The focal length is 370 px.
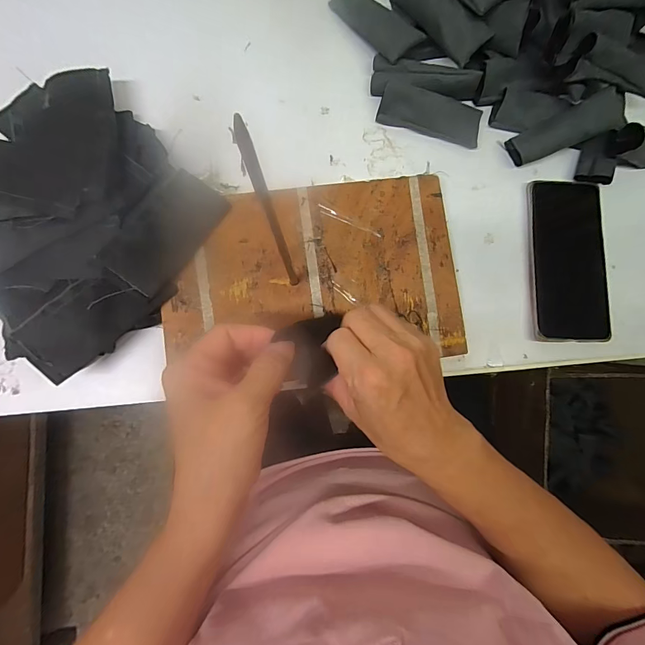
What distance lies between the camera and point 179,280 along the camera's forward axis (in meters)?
0.337

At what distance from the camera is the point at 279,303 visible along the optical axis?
0.339 m

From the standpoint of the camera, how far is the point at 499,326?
13.93 inches

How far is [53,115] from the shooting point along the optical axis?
0.338 meters

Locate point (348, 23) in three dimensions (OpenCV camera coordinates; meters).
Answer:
(0.027, -0.307, 0.364)

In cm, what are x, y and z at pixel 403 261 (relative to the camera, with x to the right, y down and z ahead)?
(7.8, -5.9, 34.5)

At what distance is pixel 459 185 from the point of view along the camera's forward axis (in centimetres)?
36.3

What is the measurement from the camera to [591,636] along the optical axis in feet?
0.760

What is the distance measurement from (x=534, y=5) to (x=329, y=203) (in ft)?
0.851

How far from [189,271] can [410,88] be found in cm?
26.9

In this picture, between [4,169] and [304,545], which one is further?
[4,169]

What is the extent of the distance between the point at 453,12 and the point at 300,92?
15.8cm

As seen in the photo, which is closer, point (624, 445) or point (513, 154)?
point (513, 154)

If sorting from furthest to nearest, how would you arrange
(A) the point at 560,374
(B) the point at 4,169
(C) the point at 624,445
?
1. (C) the point at 624,445
2. (A) the point at 560,374
3. (B) the point at 4,169

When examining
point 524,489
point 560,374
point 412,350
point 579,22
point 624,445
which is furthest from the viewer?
point 624,445

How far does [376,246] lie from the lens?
13.54 inches

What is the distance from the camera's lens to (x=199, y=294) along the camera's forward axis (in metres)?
0.338

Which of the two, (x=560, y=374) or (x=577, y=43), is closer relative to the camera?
(x=577, y=43)

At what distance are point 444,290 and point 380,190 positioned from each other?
114 millimetres

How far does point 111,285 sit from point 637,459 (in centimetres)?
105.9

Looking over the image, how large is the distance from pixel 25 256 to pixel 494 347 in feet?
1.390

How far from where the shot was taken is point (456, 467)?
234 millimetres

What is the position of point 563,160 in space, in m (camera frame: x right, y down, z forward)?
(0.255, -0.171, 0.367)
